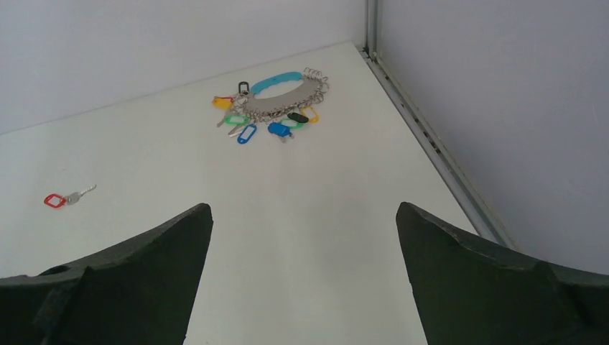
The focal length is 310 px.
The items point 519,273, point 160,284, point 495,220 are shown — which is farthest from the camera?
point 495,220

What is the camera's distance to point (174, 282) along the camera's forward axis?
106 mm

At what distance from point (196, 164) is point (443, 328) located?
0.523 metres

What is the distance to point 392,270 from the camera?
39.9 centimetres

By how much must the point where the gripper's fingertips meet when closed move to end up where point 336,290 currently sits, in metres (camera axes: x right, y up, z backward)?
(0.039, -0.133, -0.245)

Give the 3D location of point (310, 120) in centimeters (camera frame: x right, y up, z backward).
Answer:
(0.6, 9.9, -58.6)

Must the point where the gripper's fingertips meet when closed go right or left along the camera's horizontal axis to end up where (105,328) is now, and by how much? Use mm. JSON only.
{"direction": "left", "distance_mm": 44}

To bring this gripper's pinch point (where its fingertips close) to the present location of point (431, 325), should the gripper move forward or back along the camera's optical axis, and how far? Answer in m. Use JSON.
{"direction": "back", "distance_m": 0.041}

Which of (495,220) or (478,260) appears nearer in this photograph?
(478,260)

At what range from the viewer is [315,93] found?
0.626 m

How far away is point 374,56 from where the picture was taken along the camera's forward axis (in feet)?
2.355

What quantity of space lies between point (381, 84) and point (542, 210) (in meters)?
0.380

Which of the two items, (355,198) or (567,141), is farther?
(355,198)

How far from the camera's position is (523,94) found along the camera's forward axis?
0.343 meters

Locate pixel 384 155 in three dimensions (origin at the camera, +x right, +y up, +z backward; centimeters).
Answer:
(12.8, 2.9, -51.2)

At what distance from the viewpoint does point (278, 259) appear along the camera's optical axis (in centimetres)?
42.9

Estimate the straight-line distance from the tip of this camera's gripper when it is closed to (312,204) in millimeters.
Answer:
327

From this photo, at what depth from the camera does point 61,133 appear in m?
0.666

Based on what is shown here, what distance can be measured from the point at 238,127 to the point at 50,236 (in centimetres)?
36.2

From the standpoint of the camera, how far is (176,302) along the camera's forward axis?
0.107 meters

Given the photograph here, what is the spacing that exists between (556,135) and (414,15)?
1.047 feet

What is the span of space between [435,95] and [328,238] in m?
0.307

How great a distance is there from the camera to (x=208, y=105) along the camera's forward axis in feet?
2.150

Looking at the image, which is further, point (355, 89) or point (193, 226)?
point (355, 89)

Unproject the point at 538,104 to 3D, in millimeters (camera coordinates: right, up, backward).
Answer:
(248, 73, -327)

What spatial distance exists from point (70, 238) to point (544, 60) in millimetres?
688

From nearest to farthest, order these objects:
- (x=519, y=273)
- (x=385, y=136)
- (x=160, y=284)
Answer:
(x=519, y=273) → (x=160, y=284) → (x=385, y=136)
